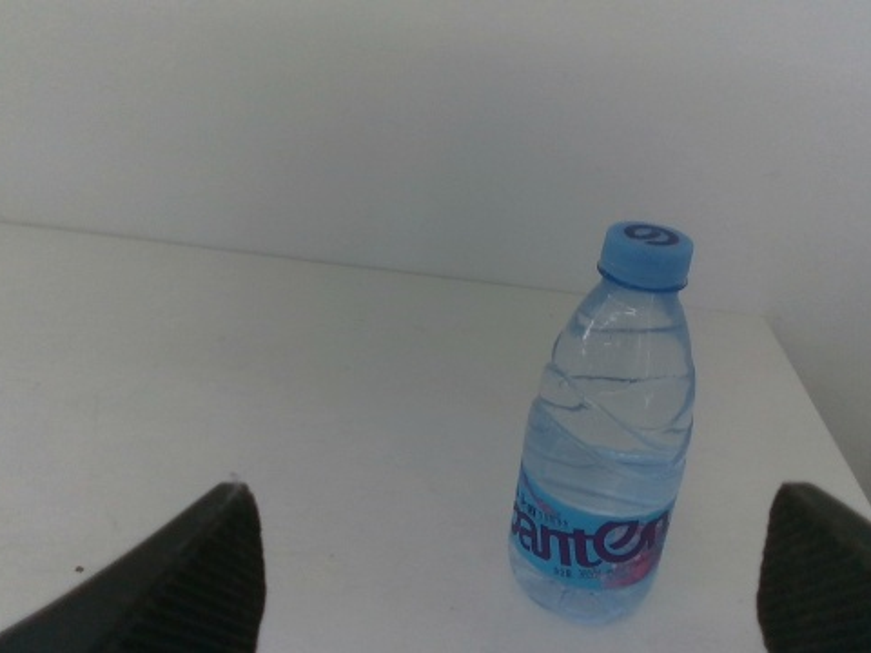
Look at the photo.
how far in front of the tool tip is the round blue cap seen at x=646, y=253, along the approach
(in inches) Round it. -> 7 in
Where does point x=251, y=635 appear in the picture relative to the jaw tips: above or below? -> below
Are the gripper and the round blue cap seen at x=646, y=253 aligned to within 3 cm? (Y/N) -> N
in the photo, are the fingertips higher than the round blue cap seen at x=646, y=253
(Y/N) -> N
